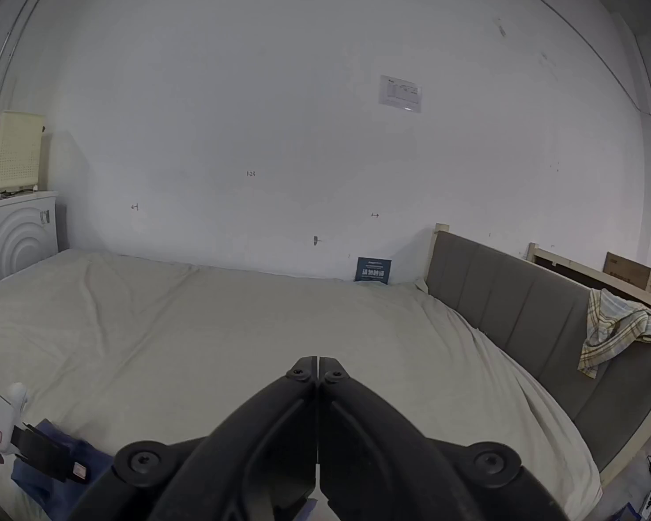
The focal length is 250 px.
### Find the distance between the spot at x=220, y=190 and the camera. (Unit: cm) Tell me briefly.
The spot at x=220, y=190 is at a depth of 108.9 centimetres.

### Along the camera's depth axis, how much farther is the spot at x=195, y=276 than the spot at x=121, y=334 in cm? Answer in a sentence.
From the viewpoint, the spot at x=195, y=276 is farther than the spot at x=121, y=334 by approximately 46.8 centimetres.

### Where along the depth axis is the spot at x=115, y=308, counting from the camera in cm? Answer in a sentence.
From the look of it, the spot at x=115, y=308 is 59.1 centimetres from the camera.

